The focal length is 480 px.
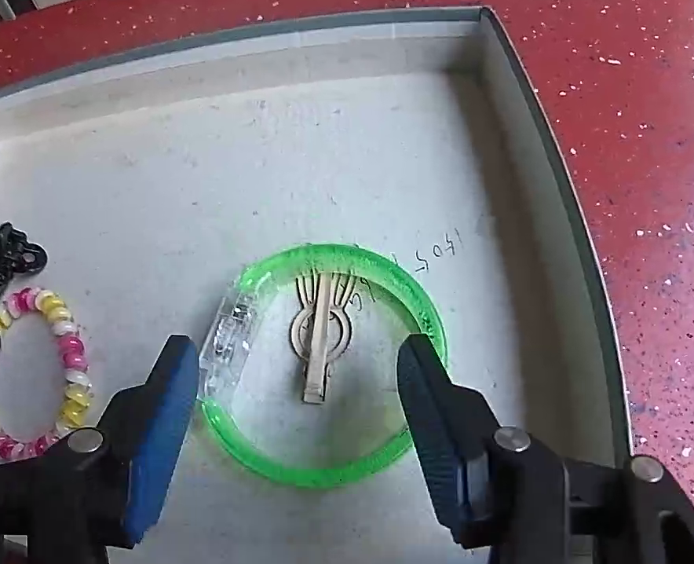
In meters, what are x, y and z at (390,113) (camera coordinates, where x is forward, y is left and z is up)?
(0.200, -0.020, 0.072)

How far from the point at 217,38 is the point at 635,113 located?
0.659 ft

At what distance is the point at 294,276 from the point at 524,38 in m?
0.179

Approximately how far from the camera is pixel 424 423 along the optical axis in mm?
101

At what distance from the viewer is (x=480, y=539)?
0.073 meters

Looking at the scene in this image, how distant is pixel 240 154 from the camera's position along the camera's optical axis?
0.198m

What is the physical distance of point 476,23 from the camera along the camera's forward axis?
186mm

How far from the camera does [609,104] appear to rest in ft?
0.641

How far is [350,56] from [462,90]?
54 mm

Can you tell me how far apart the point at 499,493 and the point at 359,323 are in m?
0.088

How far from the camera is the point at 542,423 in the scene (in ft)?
0.448

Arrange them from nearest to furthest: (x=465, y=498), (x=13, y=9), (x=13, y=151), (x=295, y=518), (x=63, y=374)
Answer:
(x=465, y=498), (x=295, y=518), (x=63, y=374), (x=13, y=151), (x=13, y=9)

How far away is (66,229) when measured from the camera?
190 millimetres

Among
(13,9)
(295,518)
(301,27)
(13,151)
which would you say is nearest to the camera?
(295,518)

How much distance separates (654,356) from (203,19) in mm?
301

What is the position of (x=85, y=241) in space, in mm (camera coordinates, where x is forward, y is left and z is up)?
(186, 112, 15)

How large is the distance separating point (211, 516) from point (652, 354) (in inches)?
6.10

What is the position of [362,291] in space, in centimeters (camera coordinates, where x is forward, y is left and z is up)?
(16.1, -0.5, -0.3)

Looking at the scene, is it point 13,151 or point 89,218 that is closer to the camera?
point 89,218

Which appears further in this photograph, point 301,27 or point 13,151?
point 13,151

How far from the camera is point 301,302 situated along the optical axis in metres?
0.160

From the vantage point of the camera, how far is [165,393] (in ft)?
0.310

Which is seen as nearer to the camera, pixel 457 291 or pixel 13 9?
pixel 457 291
